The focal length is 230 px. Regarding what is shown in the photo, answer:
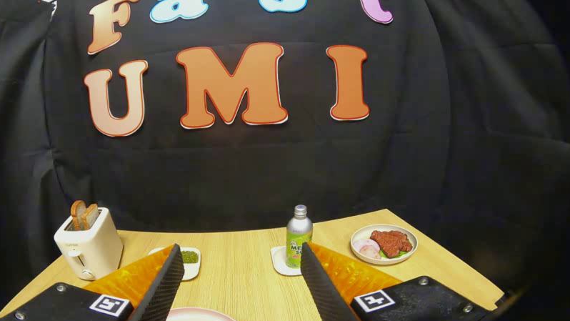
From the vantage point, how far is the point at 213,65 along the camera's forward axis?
0.658 m

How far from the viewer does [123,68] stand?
0.610 meters

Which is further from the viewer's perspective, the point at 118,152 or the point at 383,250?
the point at 118,152

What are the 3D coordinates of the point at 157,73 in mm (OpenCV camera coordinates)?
(-409, -333, 638)

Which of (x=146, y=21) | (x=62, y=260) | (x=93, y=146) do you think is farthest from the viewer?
(x=93, y=146)

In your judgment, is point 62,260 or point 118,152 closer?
point 62,260

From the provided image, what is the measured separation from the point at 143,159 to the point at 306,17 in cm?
80.7

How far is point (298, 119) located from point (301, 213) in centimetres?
37.8

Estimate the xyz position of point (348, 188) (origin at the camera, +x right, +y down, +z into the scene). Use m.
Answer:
(0.237, 0.118, 0.845)

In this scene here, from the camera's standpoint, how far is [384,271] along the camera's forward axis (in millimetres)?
480

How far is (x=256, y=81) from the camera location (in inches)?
27.25

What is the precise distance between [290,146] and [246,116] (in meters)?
0.179

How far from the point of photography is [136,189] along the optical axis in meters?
0.739

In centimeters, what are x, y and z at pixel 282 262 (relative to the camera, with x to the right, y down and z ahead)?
(0.4, 30.0, 55.1)

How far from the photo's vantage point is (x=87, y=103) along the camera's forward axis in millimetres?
621

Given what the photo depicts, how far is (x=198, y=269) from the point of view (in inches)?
19.37

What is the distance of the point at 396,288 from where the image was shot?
77mm

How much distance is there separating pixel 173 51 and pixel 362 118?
0.689 metres

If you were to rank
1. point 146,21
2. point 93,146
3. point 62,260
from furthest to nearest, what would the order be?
1. point 93,146
2. point 146,21
3. point 62,260

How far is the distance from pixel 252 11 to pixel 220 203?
77.1 cm

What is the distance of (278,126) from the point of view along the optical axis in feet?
2.447

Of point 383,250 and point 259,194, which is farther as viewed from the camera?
point 259,194

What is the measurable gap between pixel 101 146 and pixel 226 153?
1.610 ft
